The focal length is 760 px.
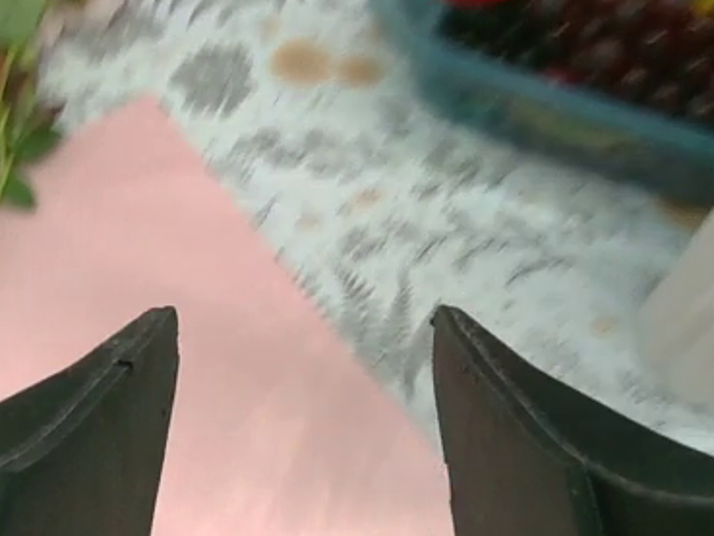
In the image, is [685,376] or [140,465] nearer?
[140,465]

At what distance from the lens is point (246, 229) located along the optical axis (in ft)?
1.471

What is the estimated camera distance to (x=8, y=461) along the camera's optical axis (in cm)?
7.4

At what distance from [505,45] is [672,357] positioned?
8.22 inches

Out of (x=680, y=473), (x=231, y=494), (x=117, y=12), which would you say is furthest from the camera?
(x=117, y=12)

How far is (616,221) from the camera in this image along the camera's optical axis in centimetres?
46.0

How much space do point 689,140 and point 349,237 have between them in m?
0.189

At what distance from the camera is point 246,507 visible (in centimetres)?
37.3

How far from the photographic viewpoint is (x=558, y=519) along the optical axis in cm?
7.8

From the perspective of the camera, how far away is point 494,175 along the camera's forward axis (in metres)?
0.474

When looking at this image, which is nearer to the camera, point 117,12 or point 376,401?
point 376,401

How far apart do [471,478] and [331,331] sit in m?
0.302

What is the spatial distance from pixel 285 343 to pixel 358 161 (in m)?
0.130

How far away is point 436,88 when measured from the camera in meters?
0.477

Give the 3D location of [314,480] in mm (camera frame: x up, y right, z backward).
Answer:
(-104, -21, -379)

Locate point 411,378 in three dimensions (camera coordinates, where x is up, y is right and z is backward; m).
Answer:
(-0.058, 0.028, -0.410)

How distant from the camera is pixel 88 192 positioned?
45.7cm

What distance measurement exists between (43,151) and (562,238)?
319 mm

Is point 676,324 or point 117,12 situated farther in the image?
point 117,12

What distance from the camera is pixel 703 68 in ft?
1.344

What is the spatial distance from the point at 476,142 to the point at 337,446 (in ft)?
0.700

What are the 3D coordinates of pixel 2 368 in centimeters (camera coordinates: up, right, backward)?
(-5.5, -19.2, -40.2)

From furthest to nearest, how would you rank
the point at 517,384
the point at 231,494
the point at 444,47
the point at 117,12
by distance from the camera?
the point at 117,12, the point at 444,47, the point at 231,494, the point at 517,384
